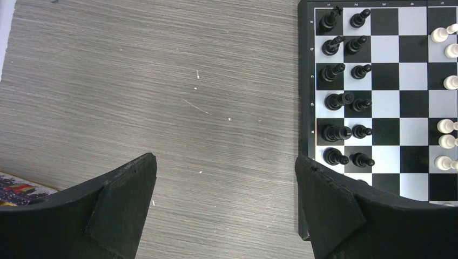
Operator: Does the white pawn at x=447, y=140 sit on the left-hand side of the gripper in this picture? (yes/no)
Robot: No
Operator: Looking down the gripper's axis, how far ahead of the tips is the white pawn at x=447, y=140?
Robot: Approx. 74 mm
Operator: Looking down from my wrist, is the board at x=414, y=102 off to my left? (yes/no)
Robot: No
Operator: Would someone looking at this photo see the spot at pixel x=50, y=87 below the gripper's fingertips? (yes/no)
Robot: No
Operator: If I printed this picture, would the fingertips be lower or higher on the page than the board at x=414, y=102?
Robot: Lower
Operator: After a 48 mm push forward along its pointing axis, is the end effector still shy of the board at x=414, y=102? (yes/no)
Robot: Yes
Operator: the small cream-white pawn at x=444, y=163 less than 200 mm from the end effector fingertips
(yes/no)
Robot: No
